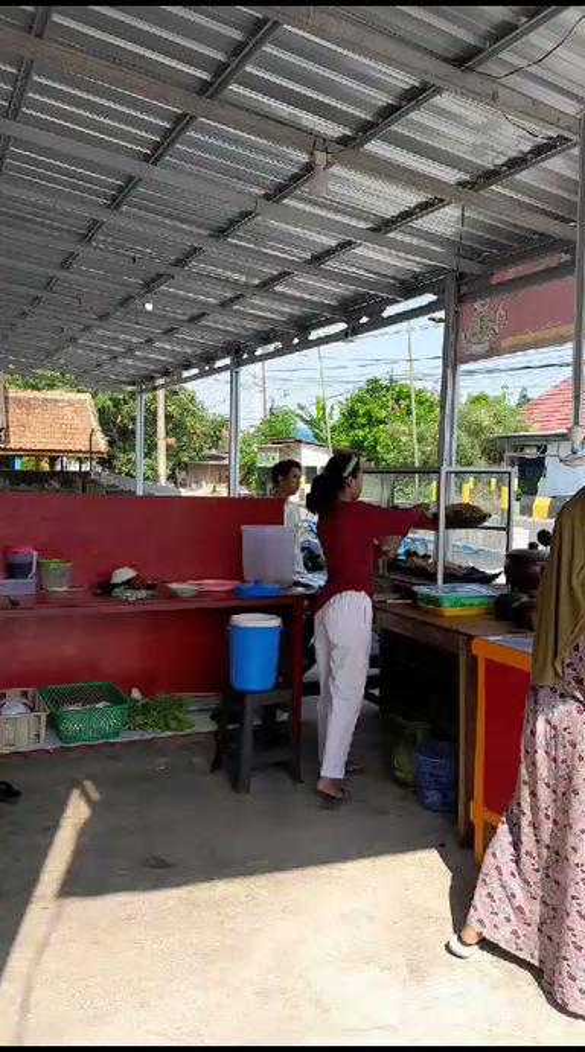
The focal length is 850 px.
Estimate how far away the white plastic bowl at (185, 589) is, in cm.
491.0
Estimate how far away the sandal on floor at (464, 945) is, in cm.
287.1
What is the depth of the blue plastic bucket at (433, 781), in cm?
407.4
